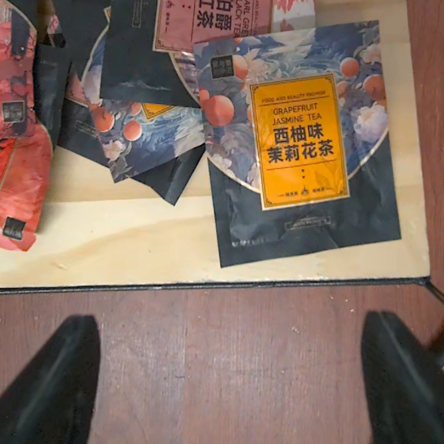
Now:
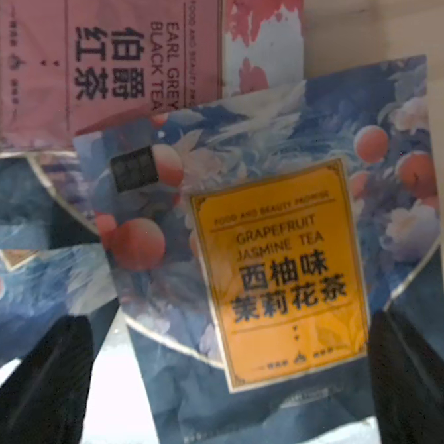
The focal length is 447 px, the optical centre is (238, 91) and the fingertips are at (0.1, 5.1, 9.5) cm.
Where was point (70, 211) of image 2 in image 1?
[186, 86]
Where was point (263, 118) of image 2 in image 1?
[291, 46]
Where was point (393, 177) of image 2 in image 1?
[362, 89]
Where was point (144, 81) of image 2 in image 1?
[231, 22]
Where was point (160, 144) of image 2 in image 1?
[237, 54]
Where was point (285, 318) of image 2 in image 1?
[297, 163]
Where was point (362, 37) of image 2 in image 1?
[348, 17]
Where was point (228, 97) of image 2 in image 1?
[274, 33]
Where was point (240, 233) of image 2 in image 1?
[275, 108]
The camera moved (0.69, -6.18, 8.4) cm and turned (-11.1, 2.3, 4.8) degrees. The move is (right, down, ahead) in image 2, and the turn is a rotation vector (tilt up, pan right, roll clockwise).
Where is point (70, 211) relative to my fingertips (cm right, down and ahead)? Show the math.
Same point in image 1: (186, 86)
Lens distortion: small
Without the rotation = (186, 86) rotated by (11.1, -2.3, -4.8) degrees = (162, 3)
Parallax in y = 3 − 211 = -208 px
Pixels from centre = 3 − 91 = -88 px
Depth = (focal length × move down − pixels from centre × move ahead) ÷ parallax = (447 × (-6.18) − (-88) × 8.4) ÷ (-208) = (-2762.46 − (-739.2)) ÷ (-208) = -2023.26 ÷ (-208) = 9.7 cm
Right of the camera ≈ -3.7 cm
Down from the camera ≈ 2.4 cm
Offset = (right, down, depth) − fingertips = (-3.7, 2.4, 9.7) − (0.1, 5.1, 9.5) = (-3.8, -2.7, 0.2) cm
Would the fingertips close on that exact spot? no
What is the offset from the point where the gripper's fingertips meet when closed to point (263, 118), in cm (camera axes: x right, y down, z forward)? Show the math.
Same point in image 1: (291, 46)
Lens distortion: small
Without the rotation = (291, 46) rotated by (11.1, -2.3, -4.8) degrees = (267, -48)
Parallax in y = -48 − 118 = -166 px
Pixels from centre = -48 − 91 = -139 px
Depth = (focal length × move down − pixels from centre × move ahead) ÷ parallax = (447 × (-6.18) − (-139) × 8.4) ÷ (-166) = (-2762.46 − (-1167.6)) ÷ (-166) = -1594.86 ÷ (-166) = 9.6 cm
Right of the camera = (x − centre x) × depth ÷ focal length = (263 − 238) × 9.6 ÷ 447 = 0.5 cm
Down from the camera = (y − centre y) × depth ÷ focal length = (118 − 91) × 9.6 ÷ 447 = 0.6 cm
Offset = (right, down, depth) − fingertips = (0.5, 0.6, 9.6) − (0.1, 5.1, 9.5) = (0.4, -4.5, 0.1) cm
Would the fingertips close on that exact spot? no
